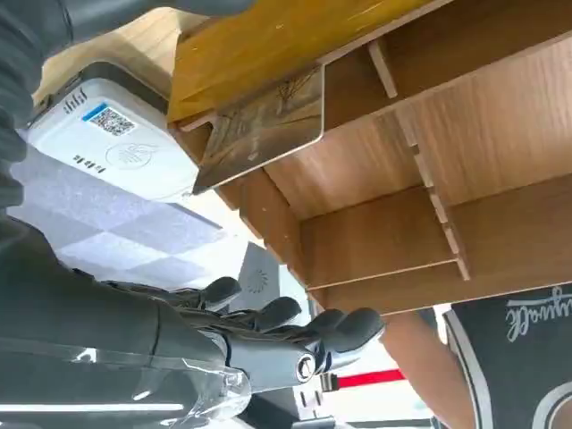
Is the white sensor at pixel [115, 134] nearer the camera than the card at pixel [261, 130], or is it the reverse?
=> The card is closest.
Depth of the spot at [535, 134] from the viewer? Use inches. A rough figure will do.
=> The depth is 8 in.
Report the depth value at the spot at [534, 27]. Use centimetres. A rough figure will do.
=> Depth: 14 cm.
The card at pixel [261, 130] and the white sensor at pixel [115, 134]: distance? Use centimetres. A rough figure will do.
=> About 14 cm apart.
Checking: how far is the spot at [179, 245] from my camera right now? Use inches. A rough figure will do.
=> 95 in from the camera.
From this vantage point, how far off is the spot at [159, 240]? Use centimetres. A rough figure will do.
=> Looks like 233 cm.
